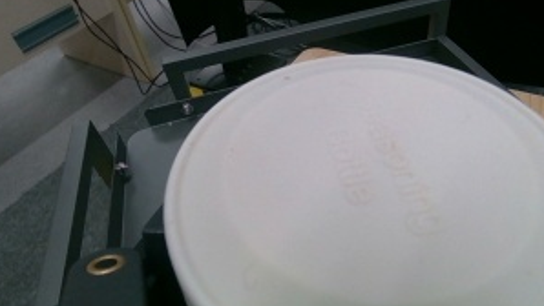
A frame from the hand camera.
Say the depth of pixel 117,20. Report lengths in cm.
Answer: It's about 157.8 cm away.
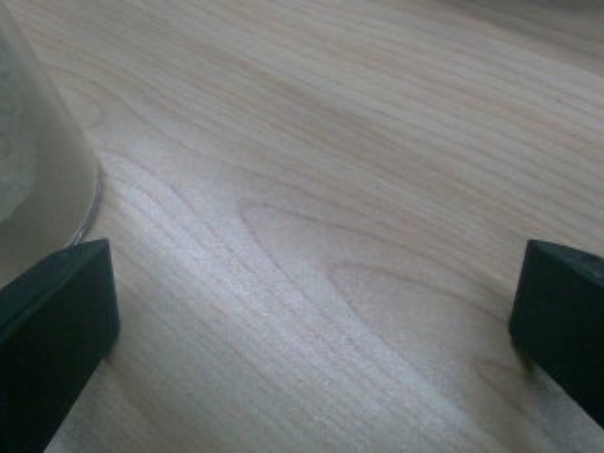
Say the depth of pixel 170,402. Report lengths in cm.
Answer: It's about 9.6 cm away.
